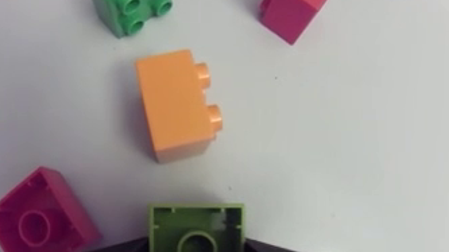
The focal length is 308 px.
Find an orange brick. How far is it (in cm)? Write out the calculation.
Position in the image: (178, 101)
Endpoints: (144, 111), (205, 98)
Size in the image = √((205 − 144)² + (111 − 98)²) = 62 px
Real size ≈ 1.9 cm
Distance from the camera = focal length × real size / size in the image = 308 × 1.9 / 62 = 9.4 cm
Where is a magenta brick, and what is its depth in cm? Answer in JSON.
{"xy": [41, 217], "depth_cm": 10.1}
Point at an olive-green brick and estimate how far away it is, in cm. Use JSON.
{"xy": [197, 249], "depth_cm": 9.4}
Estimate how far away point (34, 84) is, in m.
0.12
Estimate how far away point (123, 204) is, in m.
0.12
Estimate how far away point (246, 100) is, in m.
0.13
